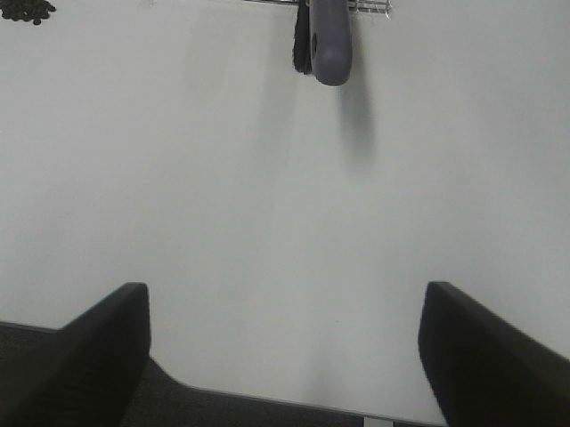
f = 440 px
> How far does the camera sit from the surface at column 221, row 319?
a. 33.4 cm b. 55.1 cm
a
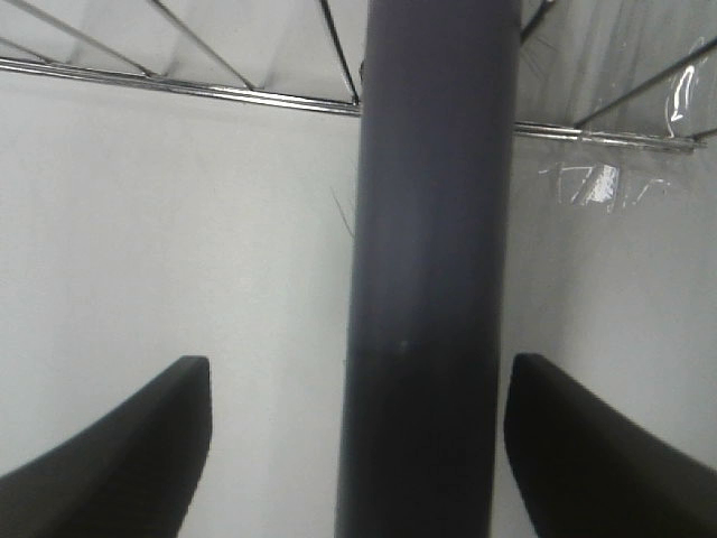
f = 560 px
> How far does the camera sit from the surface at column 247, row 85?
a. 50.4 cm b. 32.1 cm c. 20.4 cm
c
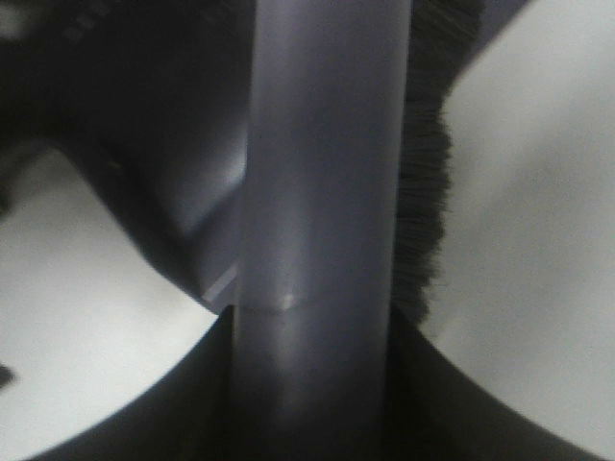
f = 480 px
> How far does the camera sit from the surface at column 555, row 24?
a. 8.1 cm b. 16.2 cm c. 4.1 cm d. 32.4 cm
b
